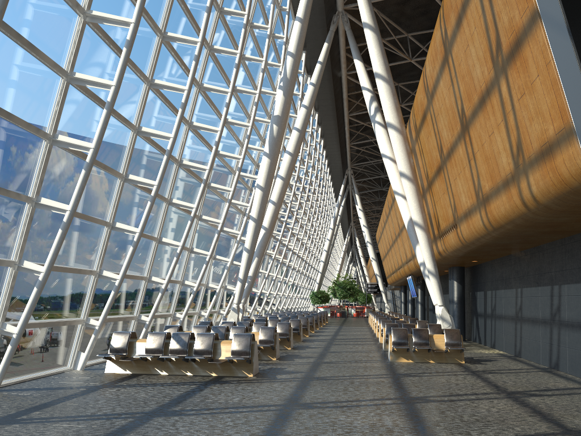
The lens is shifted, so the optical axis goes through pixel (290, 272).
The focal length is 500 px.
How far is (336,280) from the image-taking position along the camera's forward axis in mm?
51092

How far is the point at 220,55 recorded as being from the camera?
15101mm

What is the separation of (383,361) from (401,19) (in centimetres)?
2221

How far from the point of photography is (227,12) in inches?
553

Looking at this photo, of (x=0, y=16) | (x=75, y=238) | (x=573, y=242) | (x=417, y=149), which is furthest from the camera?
(x=417, y=149)

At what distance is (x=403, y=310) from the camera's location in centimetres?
4423

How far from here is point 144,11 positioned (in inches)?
408

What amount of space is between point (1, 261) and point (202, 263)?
10303 millimetres

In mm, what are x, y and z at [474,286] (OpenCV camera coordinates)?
(7323, 583, 19957)

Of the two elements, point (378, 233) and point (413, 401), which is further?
point (378, 233)

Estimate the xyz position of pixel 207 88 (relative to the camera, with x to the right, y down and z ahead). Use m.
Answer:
(-2.31, -5.14, 13.98)

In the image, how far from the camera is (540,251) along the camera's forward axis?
502 inches

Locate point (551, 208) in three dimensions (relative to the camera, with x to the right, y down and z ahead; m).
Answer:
(4.21, -1.03, 8.08)

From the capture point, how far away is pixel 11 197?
26.5 ft

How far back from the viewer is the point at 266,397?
8.12m

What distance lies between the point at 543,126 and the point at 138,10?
6.75 meters

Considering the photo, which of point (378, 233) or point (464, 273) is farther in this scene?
point (378, 233)

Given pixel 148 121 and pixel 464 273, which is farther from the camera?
pixel 464 273

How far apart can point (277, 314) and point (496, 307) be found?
14.2 m

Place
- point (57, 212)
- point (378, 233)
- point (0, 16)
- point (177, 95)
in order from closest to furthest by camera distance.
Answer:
point (0, 16) → point (57, 212) → point (177, 95) → point (378, 233)

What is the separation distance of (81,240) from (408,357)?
842 cm

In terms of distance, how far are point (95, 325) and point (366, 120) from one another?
118ft

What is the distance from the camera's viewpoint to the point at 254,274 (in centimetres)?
1961
